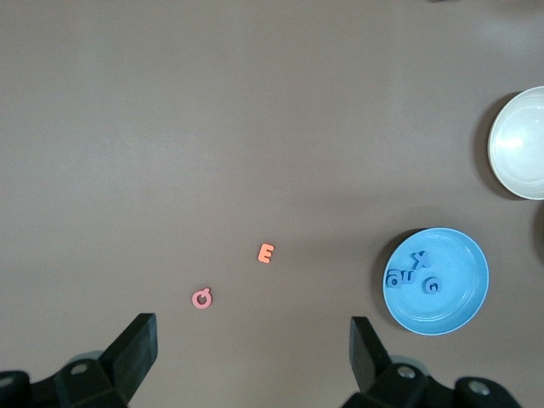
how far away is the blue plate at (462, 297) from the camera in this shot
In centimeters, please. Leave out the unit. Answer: 60.8
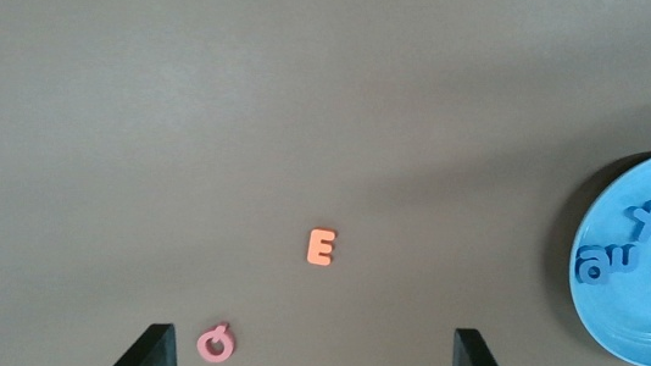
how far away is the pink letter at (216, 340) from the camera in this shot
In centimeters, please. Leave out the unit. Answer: 43.4
